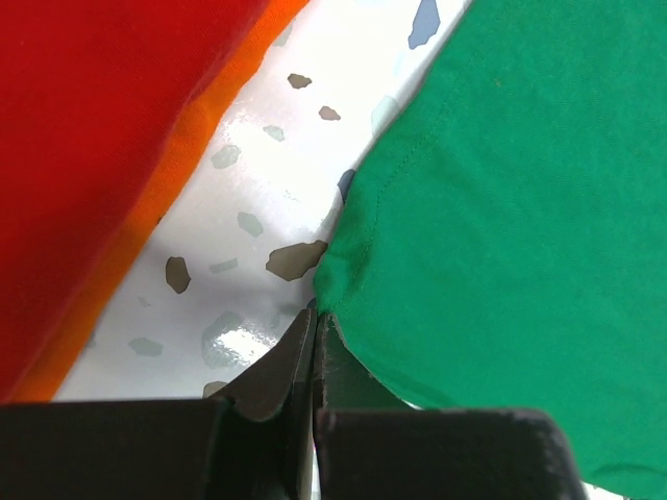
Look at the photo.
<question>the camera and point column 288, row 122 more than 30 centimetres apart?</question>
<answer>No.</answer>
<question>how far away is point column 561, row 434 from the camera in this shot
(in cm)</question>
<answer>3.3 centimetres.</answer>
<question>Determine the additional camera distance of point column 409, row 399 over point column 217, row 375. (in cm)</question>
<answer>4.6 centimetres.</answer>
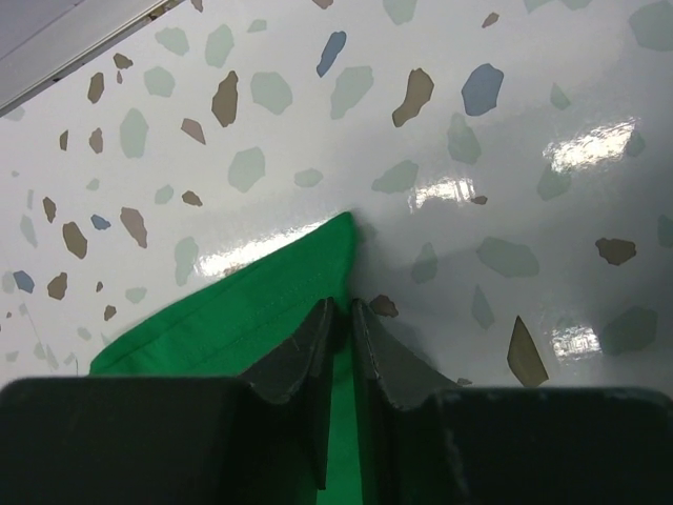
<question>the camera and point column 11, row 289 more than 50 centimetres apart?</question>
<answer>No.</answer>
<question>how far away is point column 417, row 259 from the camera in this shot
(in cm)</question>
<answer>15.0 centimetres.</answer>
